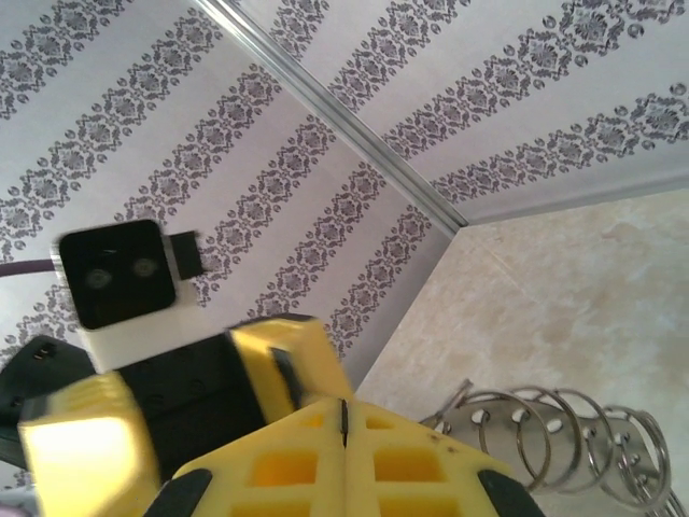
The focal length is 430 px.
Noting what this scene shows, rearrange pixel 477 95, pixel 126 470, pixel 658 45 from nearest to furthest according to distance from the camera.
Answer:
1. pixel 126 470
2. pixel 658 45
3. pixel 477 95

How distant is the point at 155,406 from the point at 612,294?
1.519 ft

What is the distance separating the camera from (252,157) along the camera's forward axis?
76.8 cm

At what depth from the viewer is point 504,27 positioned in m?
0.481

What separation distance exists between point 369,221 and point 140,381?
70.4cm

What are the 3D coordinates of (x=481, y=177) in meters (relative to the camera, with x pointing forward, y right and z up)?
(0.733, 0.238, 0.149)

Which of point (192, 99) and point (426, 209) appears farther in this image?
point (426, 209)

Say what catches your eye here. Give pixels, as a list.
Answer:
- keyring [560,436]

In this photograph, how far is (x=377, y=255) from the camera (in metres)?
0.851

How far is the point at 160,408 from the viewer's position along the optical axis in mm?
168

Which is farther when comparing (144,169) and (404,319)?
(404,319)

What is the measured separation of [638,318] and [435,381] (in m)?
0.273

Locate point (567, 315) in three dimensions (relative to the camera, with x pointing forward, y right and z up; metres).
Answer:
(0.483, 0.256, -0.060)

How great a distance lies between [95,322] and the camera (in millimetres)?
171

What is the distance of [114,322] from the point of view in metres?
0.175

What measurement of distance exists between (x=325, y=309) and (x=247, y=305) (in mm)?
148

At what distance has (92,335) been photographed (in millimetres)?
170

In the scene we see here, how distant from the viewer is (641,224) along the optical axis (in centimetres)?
48.3
